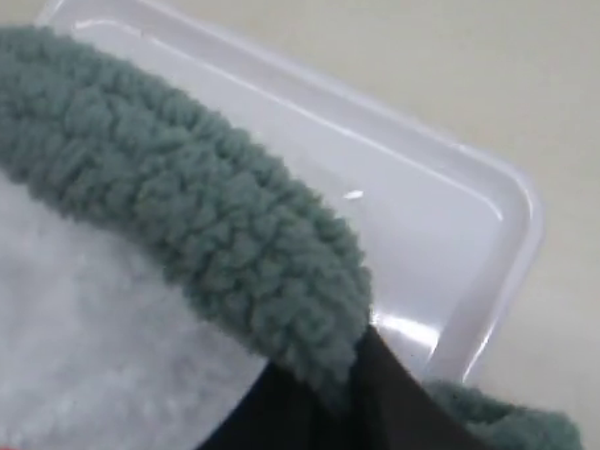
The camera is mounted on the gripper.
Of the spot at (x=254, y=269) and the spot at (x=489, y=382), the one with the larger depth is the spot at (x=489, y=382).
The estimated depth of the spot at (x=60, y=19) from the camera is 325 mm.
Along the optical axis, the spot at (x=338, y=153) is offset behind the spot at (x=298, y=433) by 233 mm.
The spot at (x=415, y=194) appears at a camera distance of 308 mm.
